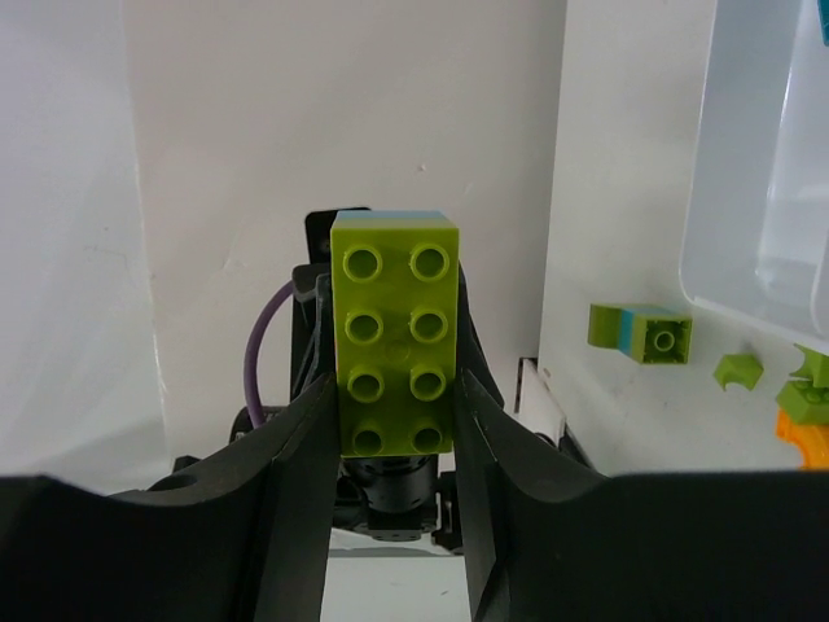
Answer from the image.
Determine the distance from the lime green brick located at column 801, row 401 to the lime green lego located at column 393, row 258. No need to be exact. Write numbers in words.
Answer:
eight inches
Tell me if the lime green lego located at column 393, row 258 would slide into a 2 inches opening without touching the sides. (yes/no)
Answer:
yes
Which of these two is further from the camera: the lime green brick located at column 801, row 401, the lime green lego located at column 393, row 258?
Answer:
the lime green brick
